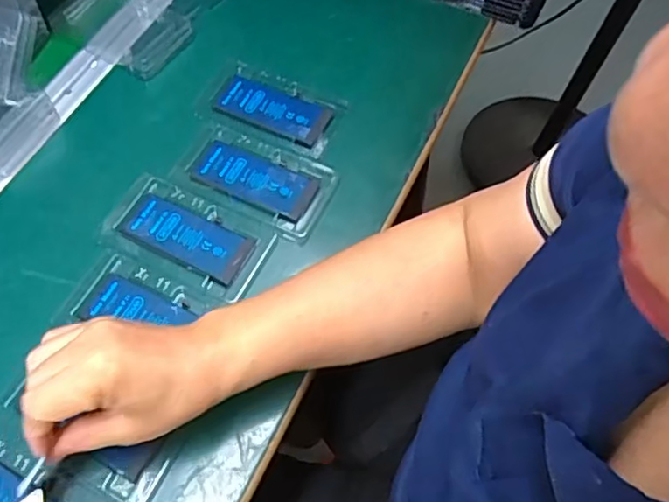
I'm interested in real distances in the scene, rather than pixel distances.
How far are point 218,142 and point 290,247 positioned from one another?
11.8cm

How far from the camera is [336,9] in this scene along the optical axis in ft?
2.070

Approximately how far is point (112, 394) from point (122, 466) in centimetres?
9.4

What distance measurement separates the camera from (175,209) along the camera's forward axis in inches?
19.04

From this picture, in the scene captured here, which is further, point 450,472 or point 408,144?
point 408,144

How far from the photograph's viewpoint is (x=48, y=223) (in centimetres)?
46.7

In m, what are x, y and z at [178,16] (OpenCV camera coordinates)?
(-0.154, -0.231, 0.593)

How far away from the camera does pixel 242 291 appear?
45.7cm

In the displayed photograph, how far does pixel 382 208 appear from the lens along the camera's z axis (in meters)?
0.509

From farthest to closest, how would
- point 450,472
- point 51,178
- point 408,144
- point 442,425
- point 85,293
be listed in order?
point 408,144 > point 51,178 > point 85,293 > point 442,425 > point 450,472

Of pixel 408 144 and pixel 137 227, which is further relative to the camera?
pixel 408 144

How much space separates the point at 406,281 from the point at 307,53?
11.23 inches

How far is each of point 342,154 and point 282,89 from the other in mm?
89

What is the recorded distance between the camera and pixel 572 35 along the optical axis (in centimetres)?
116.2

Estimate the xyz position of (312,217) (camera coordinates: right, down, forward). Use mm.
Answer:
(-19, -27, 495)

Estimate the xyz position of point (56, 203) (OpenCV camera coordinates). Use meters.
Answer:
(-0.228, -0.039, 0.480)

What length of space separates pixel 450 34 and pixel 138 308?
39.5 cm

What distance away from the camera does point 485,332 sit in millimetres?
360

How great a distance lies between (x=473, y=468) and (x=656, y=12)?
103.6 centimetres

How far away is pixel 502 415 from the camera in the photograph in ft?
1.005

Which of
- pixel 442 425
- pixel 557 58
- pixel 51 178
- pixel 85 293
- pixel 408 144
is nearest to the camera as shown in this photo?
pixel 442 425

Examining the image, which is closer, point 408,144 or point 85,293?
point 85,293

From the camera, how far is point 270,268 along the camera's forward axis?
0.475 meters
